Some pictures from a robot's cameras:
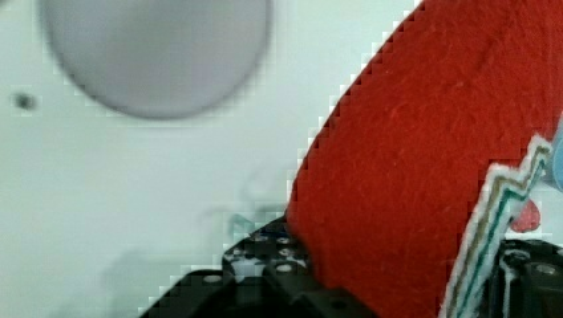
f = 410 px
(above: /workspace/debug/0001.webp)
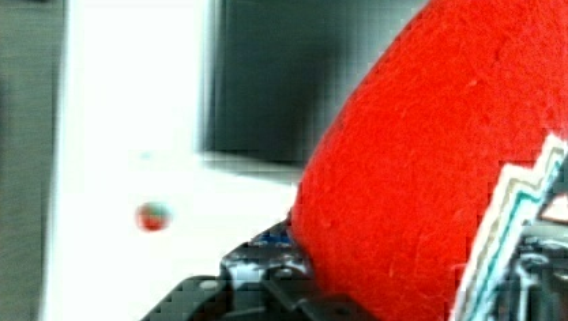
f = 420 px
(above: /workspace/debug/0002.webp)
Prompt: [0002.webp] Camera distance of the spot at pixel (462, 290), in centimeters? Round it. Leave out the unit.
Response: 11

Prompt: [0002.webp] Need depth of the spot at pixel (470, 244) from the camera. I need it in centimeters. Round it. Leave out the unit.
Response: 11

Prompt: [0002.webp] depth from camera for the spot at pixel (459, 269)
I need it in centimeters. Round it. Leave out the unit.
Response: 11

